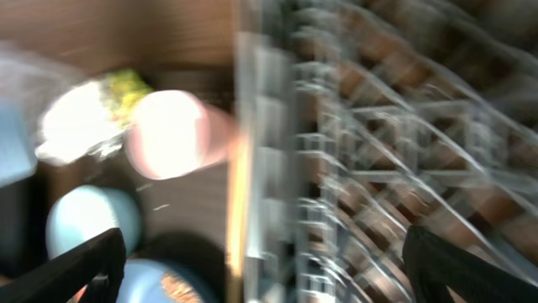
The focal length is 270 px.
**Question:** Quick check: width of the pinkish-white cup at (x=181, y=131)? Use cm.
**Answer:** It measures about 9.8 cm.

**Question:** Determine whether the pinkish-white cup at (x=181, y=131) or the light-blue cup at (x=94, y=209) is closer to the camera.
**Answer:** The pinkish-white cup sits closer.

**Question:** Between the pinkish-white cup at (x=181, y=131) and the light-blue cup at (x=94, y=209), how far is it? Use cm.
**Answer:** ~23.7 cm

